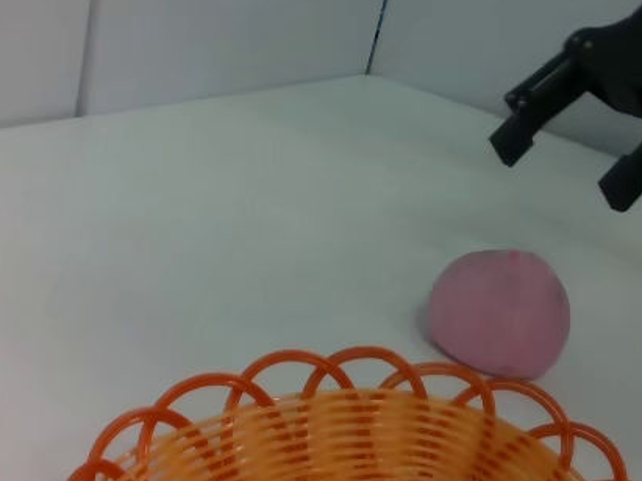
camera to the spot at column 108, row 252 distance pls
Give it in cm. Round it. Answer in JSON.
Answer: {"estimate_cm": 43}
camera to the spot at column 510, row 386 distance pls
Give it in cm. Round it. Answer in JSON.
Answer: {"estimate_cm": 32}
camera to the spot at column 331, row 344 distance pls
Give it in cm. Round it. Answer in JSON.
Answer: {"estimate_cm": 40}
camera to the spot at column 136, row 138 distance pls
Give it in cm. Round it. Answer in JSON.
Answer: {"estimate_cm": 58}
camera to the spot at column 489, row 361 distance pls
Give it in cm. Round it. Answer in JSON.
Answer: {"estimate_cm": 40}
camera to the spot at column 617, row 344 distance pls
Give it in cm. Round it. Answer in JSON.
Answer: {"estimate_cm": 47}
